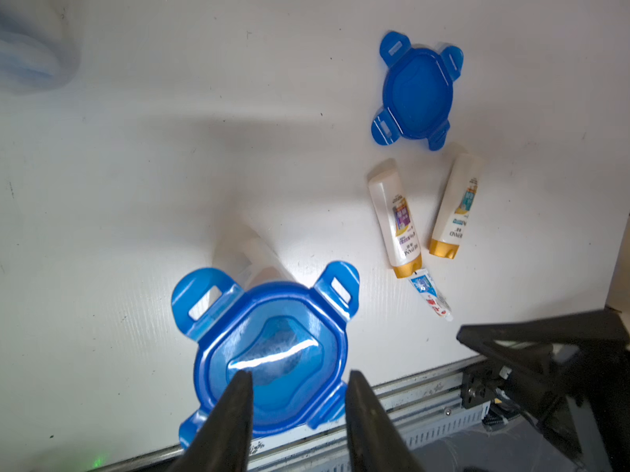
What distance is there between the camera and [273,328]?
0.14 meters

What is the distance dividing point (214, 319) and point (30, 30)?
24.3cm

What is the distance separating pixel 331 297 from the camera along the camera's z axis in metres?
0.15

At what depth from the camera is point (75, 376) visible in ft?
0.77

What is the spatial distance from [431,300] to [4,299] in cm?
43.9

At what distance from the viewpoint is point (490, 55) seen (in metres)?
0.32

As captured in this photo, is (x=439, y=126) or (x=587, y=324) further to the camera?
(x=439, y=126)

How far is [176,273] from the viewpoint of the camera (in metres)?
0.25

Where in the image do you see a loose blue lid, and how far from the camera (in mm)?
[415,91], 291 mm

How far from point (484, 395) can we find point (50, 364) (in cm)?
57.5

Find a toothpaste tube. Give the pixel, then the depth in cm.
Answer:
[431, 300], 35.7 cm

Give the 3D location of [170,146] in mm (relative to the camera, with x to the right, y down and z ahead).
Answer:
(-128, -73, 224)

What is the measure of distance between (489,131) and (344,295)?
320 millimetres

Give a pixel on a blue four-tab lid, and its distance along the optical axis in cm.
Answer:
(270, 355), 14.2 cm

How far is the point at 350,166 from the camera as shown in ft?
0.95

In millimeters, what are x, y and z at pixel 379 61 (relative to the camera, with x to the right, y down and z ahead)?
(66, -169, 277)

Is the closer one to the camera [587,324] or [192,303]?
[192,303]

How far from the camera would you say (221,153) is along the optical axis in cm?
24.0

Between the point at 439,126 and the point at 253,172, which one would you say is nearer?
the point at 253,172

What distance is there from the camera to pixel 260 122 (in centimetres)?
24.6
